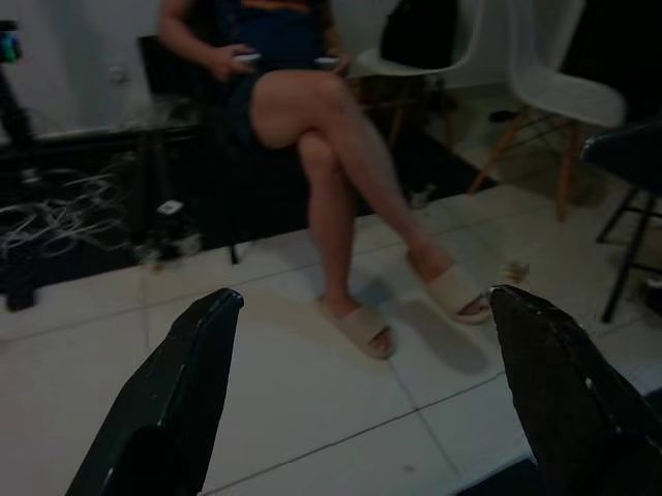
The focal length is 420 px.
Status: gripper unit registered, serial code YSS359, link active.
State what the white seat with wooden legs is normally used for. Sitting on.
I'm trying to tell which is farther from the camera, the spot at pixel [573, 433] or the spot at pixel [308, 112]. the spot at pixel [308, 112]
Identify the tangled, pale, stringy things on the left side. Cables.
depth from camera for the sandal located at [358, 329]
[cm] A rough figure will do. ~104 cm
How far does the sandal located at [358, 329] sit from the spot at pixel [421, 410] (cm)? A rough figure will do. ~24 cm
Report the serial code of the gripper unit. The gripper unit's serial code is YSS359.
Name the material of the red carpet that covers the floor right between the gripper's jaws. It's not red carpet; it's pale tiles.
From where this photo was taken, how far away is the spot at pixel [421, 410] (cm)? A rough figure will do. ~94 cm
